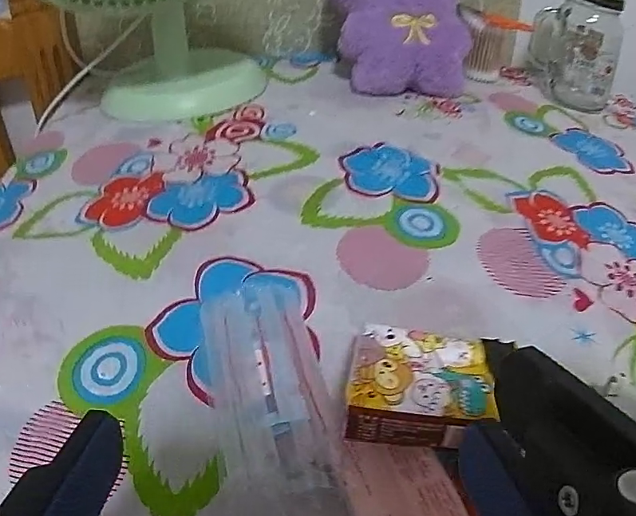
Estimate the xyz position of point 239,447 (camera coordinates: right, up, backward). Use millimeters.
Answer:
(-27, -68, -165)

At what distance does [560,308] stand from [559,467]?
213 millimetres

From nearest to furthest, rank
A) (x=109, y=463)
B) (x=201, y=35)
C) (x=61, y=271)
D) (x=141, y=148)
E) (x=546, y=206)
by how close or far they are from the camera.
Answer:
(x=109, y=463), (x=61, y=271), (x=546, y=206), (x=141, y=148), (x=201, y=35)

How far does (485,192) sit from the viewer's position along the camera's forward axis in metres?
0.340

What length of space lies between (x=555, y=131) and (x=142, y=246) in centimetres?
39.3

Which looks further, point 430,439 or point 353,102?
point 353,102

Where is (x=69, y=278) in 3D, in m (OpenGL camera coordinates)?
(-0.145, -0.011, -0.262)

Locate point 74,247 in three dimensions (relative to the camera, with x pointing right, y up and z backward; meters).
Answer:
(-0.152, 0.008, -0.281)

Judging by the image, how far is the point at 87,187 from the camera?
338 mm

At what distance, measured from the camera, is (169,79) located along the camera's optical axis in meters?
0.448

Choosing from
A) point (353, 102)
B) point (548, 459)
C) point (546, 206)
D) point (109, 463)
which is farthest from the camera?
point (353, 102)

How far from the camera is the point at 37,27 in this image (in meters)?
0.466

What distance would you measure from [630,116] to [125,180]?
1.841ft

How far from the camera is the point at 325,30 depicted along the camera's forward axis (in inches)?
22.06

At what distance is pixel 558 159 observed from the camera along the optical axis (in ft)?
1.277

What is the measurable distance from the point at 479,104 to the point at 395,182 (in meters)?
0.196

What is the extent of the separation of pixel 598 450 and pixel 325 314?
0.186m

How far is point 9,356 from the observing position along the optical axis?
0.216m

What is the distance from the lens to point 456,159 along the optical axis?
375 millimetres

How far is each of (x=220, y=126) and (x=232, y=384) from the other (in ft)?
0.938

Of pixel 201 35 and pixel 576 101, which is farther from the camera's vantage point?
pixel 201 35

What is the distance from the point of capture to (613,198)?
347 mm

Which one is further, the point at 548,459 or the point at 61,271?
the point at 61,271
